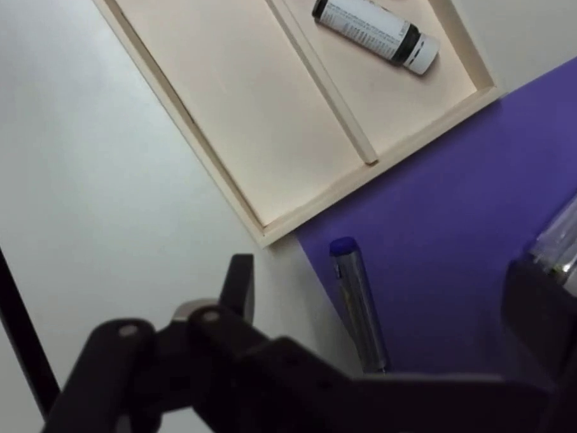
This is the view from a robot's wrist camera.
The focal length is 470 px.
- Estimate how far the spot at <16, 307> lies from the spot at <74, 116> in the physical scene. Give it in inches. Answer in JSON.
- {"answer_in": 5.3}
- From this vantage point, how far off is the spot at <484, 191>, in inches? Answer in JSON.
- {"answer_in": 12.4}
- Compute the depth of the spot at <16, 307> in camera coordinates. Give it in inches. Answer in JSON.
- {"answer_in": 12.5}
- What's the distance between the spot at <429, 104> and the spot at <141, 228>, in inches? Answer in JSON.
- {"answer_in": 8.1}
